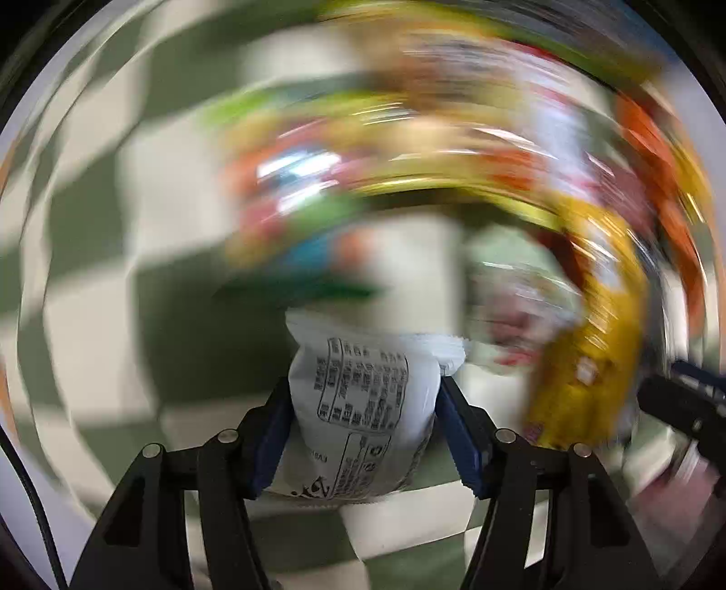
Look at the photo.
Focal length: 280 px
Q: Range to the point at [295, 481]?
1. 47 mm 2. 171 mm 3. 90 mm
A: 3
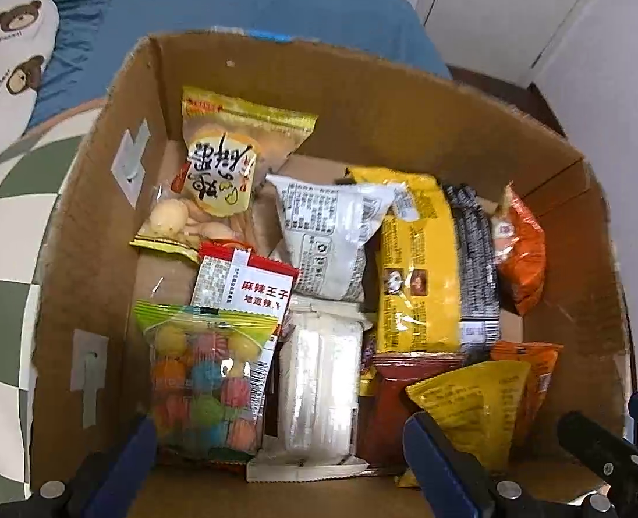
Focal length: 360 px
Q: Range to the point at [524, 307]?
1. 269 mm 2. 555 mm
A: 1
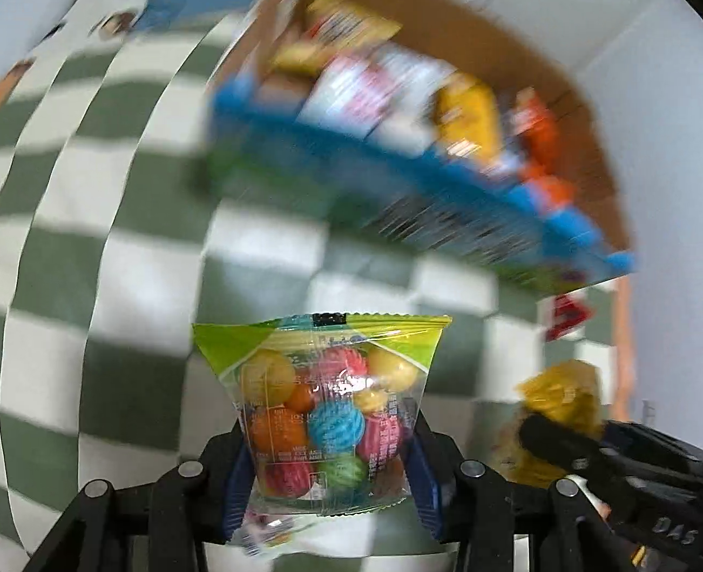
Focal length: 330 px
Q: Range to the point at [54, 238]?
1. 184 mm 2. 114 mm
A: 1
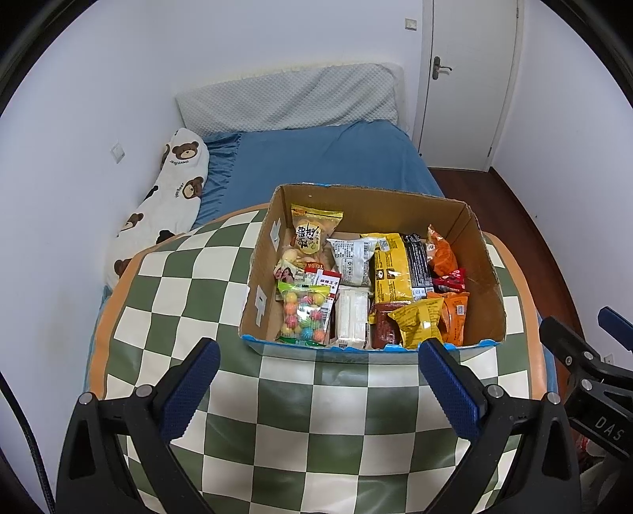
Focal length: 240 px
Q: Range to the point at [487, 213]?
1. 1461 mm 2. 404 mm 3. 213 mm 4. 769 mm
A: 1
